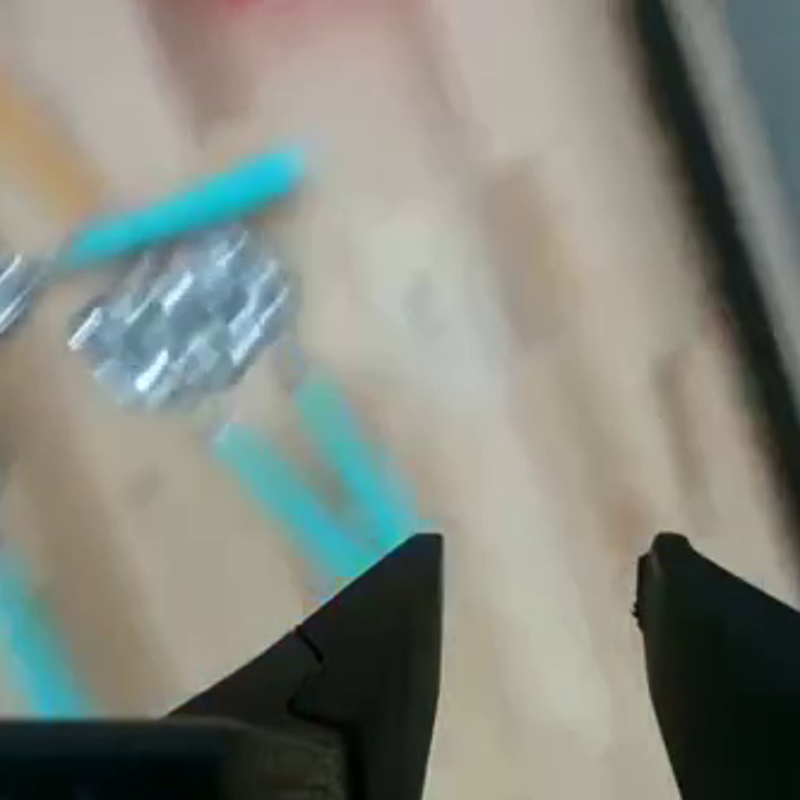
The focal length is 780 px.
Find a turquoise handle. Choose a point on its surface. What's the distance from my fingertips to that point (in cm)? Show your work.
Where the fingertips would meet: pixel (537, 568), depth ≈ 10.9 cm
Turquoise handle: pixel (260, 181), depth ≈ 36.4 cm
Ahead = object depth − fingertip depth = 36.4 − 10.9 = 25.5 cm
Right of the fingertips ≈ -10.5 cm
Down from the fingertips ≈ -13.8 cm
Total distance = √(ahead² + right² + down²) = √(25.5² + (-10.5)² + (-13.8)²) = 30.8 cm
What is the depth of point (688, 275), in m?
0.398
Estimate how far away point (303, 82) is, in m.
0.367
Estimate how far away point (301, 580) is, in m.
0.377
